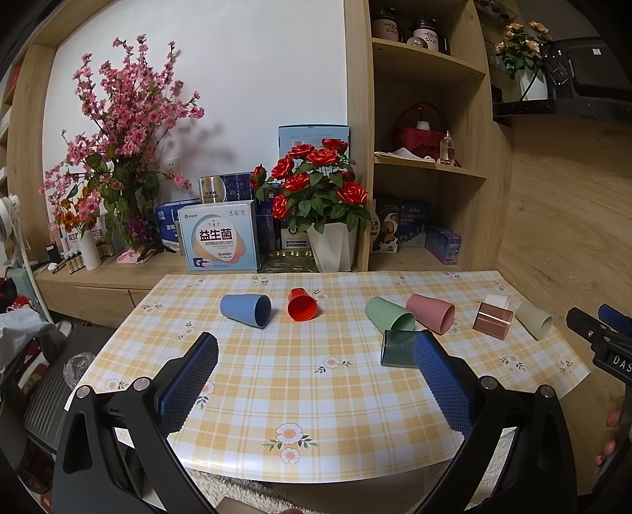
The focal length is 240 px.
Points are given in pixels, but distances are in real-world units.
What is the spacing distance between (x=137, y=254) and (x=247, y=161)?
697 mm

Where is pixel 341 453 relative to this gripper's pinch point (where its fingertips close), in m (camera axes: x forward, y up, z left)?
(0.132, -0.233, -0.038)

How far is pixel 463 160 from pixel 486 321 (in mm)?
627

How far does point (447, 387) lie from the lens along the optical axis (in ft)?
0.24

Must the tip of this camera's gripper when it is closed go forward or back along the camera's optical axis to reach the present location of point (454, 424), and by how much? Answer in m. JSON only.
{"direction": "back", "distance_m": 0.067}

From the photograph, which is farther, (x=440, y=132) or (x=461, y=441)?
(x=440, y=132)

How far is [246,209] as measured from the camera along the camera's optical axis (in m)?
0.76

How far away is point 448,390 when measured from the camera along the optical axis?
7.3cm

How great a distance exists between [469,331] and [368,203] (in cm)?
44.2

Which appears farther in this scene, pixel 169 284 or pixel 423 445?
pixel 169 284

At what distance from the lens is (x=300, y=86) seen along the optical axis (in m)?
0.83

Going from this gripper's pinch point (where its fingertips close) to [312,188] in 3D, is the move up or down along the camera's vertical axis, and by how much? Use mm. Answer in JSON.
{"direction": "up", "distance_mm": 235}

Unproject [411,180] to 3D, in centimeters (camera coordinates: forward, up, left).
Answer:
(97.8, 36.3, -43.1)

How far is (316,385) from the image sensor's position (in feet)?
1.25

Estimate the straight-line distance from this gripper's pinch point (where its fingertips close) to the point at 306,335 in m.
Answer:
0.39

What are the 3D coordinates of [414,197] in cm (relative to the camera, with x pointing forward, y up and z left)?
(100.7, 29.4, -45.1)

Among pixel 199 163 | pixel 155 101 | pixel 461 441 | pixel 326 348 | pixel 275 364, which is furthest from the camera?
pixel 199 163

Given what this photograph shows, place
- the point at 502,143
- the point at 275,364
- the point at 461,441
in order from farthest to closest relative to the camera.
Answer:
1. the point at 502,143
2. the point at 275,364
3. the point at 461,441

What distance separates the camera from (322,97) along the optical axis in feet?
2.79

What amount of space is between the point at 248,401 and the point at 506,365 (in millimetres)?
516

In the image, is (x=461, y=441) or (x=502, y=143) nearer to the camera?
(x=461, y=441)

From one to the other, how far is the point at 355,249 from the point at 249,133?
664mm

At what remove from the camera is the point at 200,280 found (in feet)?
2.37

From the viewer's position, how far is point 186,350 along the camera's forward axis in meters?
0.44

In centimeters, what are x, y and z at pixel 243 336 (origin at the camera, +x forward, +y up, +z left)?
(49.8, -16.0, 15.5)

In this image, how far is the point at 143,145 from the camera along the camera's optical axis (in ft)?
2.60

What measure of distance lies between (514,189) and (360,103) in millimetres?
615
